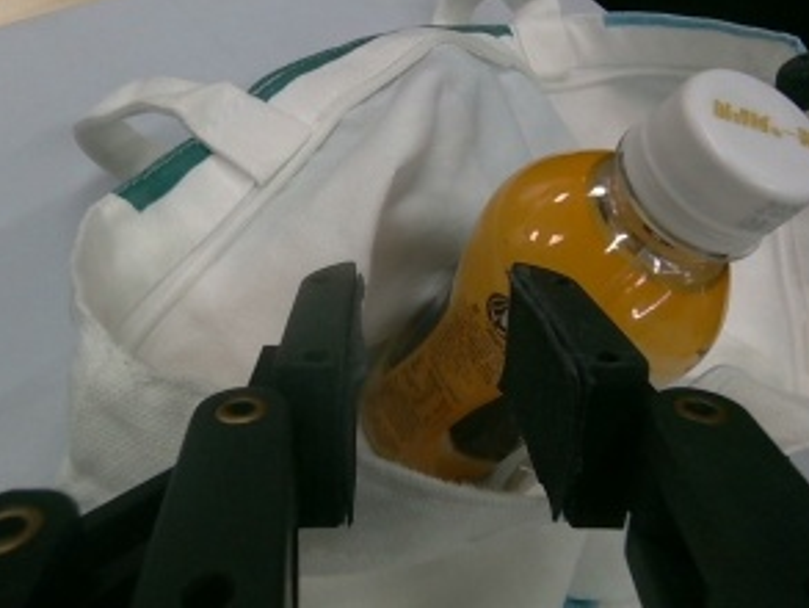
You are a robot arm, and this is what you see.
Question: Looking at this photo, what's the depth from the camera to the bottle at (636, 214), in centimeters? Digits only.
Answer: 11.0

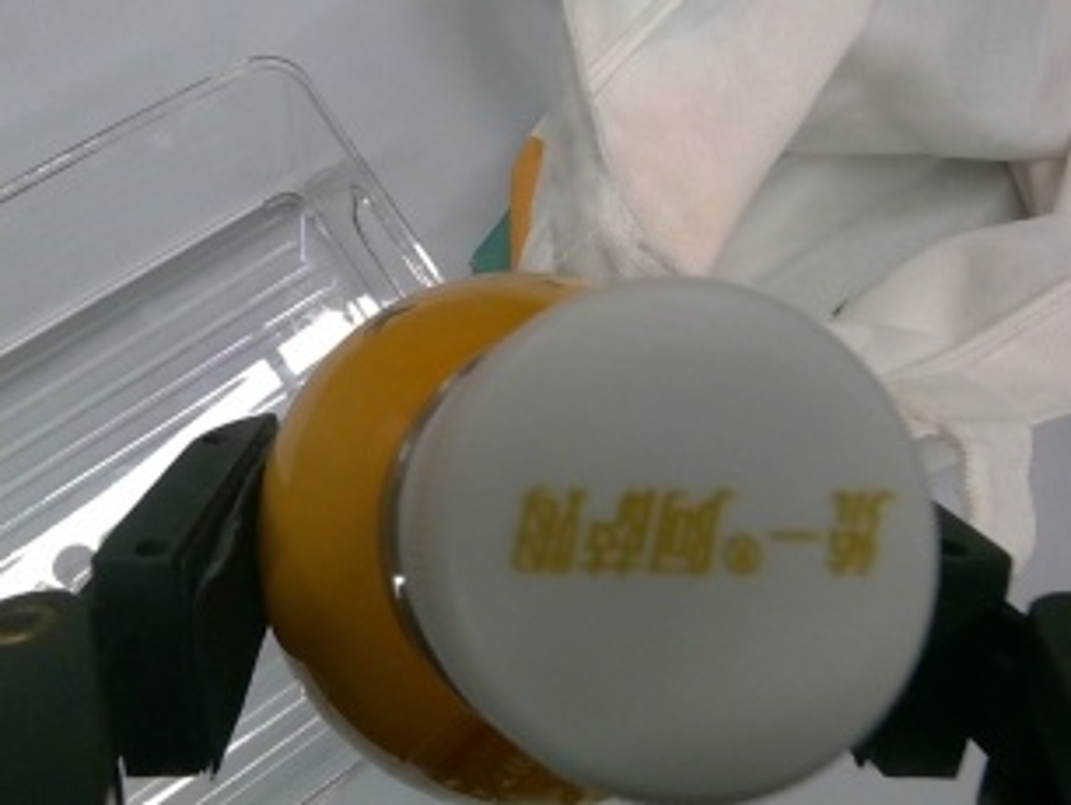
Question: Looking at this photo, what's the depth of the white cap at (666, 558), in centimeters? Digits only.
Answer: 5.0

